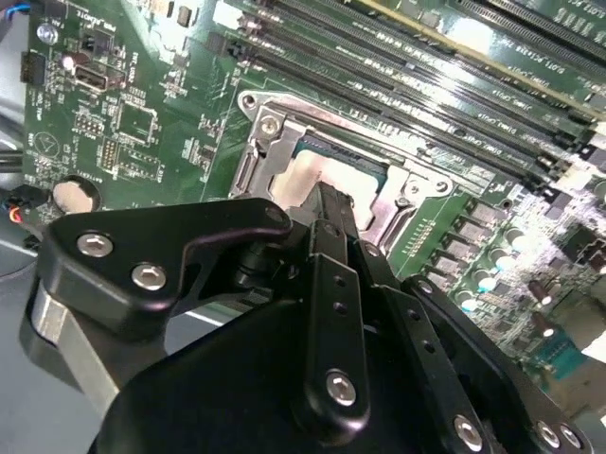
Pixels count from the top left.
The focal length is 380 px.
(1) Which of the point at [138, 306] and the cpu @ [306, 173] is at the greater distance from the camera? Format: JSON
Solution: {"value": "cpu @ [306, 173]"}
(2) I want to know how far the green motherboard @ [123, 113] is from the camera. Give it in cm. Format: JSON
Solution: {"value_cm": 17}
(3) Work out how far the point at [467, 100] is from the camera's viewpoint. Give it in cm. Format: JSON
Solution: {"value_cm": 15}
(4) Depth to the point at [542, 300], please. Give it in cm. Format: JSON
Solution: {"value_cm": 18}
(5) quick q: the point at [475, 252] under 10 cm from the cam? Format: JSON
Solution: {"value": false}
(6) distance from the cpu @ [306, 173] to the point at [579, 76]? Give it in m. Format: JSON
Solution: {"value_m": 0.12}
